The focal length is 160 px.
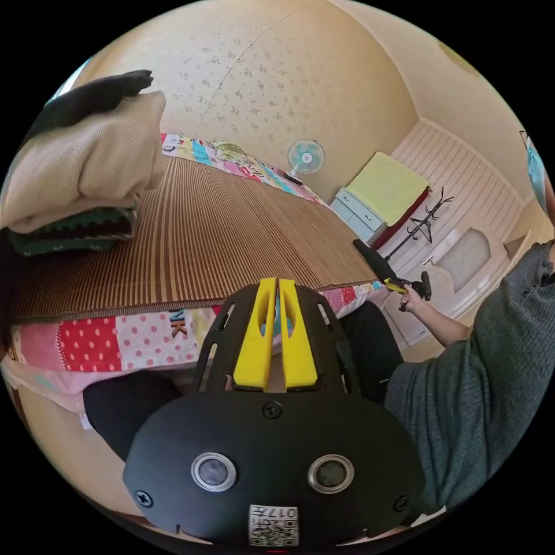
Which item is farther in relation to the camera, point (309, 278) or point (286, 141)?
point (286, 141)

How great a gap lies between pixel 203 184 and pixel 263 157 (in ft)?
5.153

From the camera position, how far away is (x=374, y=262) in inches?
41.03

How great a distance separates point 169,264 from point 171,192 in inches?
13.75

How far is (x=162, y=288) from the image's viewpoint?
0.804ft

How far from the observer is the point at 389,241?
2.546 m

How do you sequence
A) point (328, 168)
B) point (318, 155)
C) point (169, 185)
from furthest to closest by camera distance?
point (328, 168)
point (318, 155)
point (169, 185)

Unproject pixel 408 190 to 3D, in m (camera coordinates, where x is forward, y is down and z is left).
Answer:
(1.923, -1.520, -2.113)

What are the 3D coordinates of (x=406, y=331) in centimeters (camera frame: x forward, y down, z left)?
(240.9, 90.0, -234.5)

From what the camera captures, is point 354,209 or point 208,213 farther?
point 354,209

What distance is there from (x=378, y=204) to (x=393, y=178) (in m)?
0.590

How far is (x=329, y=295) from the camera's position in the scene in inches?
21.62

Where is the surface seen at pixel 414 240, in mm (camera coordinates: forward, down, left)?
(2230, -739, -2365)

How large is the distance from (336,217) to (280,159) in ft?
3.859

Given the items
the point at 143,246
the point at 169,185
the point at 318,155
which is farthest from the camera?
the point at 318,155

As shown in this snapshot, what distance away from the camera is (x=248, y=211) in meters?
0.637

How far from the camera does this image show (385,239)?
2554 millimetres

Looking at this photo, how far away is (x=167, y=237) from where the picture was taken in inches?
12.71

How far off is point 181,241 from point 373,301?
3.271ft

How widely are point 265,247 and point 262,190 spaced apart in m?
0.606

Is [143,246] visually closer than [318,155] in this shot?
Yes

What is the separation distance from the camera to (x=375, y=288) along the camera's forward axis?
0.863 meters

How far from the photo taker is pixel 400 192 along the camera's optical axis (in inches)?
79.46
